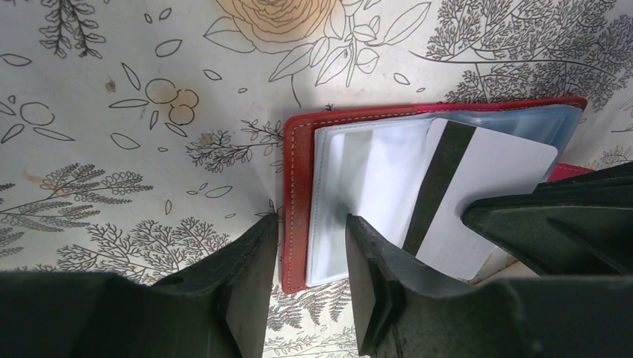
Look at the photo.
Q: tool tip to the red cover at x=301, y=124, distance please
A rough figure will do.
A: My estimate: 5 cm.
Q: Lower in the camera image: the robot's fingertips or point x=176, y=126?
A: In the camera image, the robot's fingertips appear lower than point x=176, y=126.
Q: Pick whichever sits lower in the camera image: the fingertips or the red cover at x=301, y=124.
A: In the camera image, the fingertips appear lower than the red cover at x=301, y=124.
